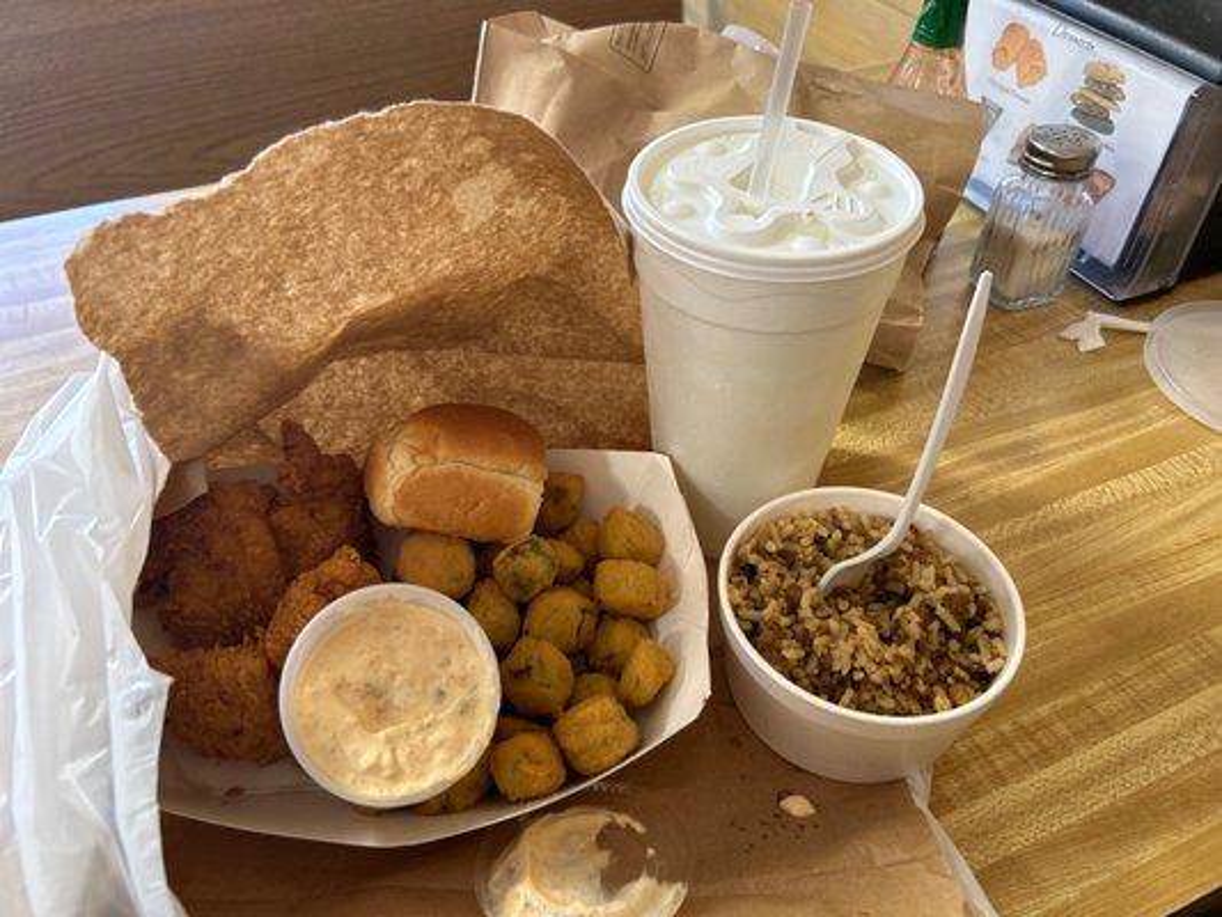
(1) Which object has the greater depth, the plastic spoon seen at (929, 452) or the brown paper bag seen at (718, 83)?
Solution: The brown paper bag.
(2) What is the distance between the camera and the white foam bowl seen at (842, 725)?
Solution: Around 55.4 cm.
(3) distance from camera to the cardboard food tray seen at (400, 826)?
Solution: Around 55.1 cm.
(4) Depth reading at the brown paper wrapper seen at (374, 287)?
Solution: Around 61.9 cm.
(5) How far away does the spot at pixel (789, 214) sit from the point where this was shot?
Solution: Around 57.6 cm.
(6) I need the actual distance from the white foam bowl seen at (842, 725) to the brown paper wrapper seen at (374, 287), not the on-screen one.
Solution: Around 23.6 cm.
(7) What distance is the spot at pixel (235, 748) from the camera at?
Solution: Around 56.8 cm.
